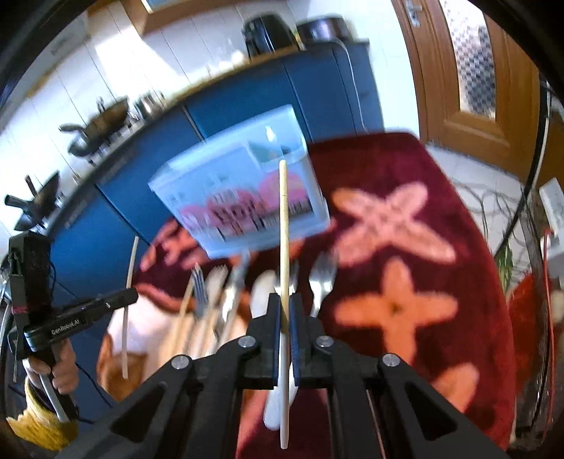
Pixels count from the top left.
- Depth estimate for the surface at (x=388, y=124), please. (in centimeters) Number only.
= 127.4
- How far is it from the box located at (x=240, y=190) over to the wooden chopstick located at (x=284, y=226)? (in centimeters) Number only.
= 10.7
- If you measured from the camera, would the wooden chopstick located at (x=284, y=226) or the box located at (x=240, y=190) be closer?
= wooden chopstick
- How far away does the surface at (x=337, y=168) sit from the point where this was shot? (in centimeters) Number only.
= 34.1
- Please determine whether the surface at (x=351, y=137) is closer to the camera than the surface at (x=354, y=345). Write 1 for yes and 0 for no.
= 0
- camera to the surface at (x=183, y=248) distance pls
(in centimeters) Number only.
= 35.7
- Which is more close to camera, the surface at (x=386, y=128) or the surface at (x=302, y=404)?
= surface at (x=302, y=404)
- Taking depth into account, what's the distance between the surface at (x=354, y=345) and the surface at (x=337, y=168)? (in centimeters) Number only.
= 28.1
